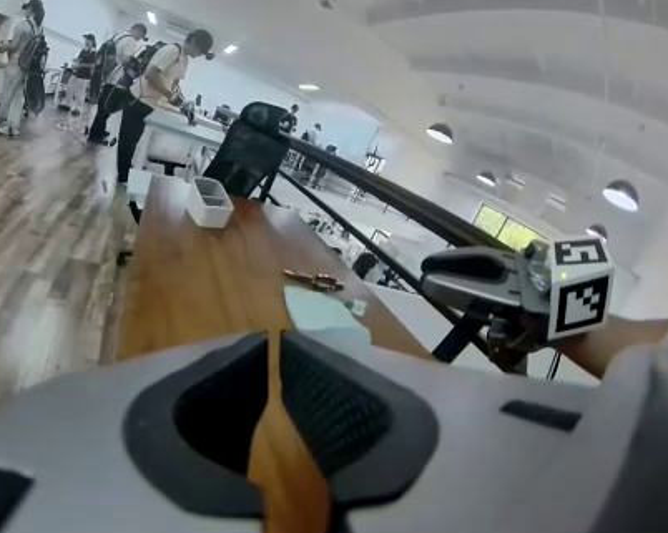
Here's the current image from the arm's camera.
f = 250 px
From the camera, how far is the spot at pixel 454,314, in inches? 28.2 in.
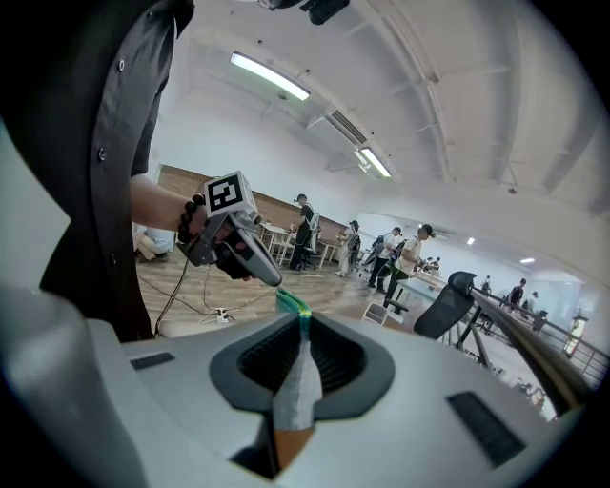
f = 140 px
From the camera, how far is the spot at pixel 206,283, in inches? 62.0 in.
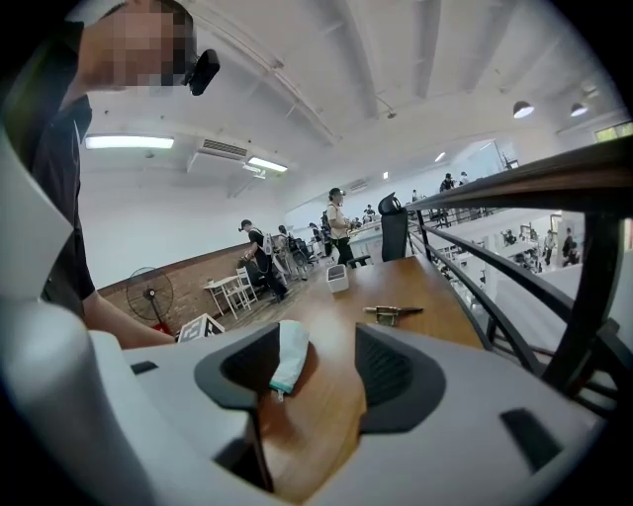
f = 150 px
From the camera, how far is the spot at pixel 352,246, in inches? 85.5 in.
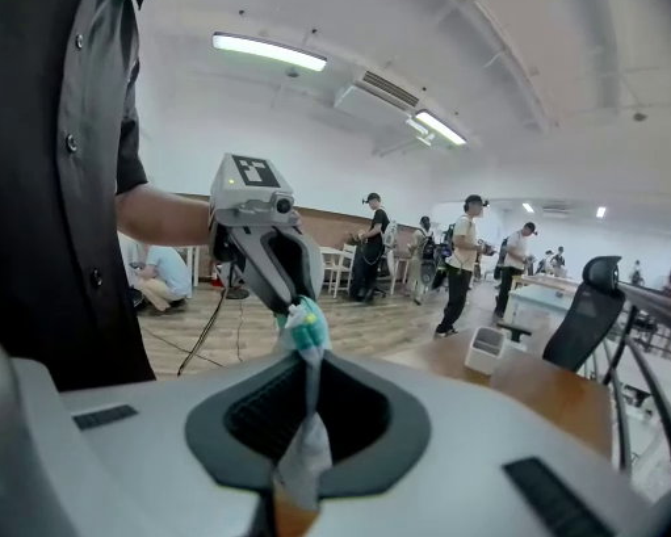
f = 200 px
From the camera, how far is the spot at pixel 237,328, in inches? 71.3 in.
